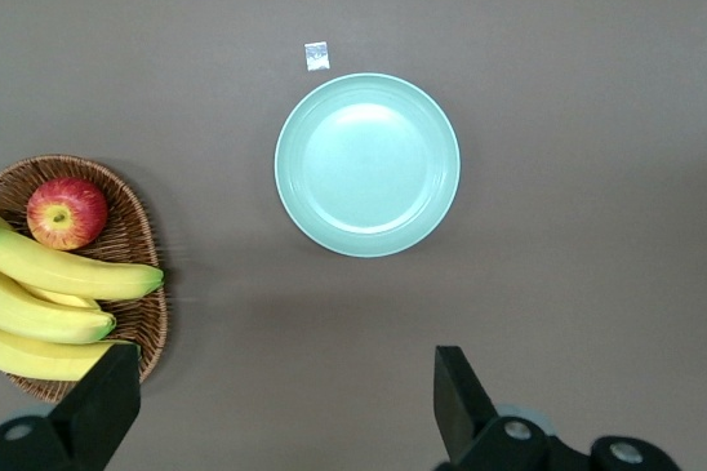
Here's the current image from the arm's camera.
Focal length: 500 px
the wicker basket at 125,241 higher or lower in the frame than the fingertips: higher
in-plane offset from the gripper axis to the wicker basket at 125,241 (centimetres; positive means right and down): -20.6, 5.5
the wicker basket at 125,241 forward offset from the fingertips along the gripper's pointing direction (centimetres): 38.5
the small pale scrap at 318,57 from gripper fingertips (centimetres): 42.8
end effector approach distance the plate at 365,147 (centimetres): 39.0
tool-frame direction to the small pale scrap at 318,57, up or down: up
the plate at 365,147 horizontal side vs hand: right
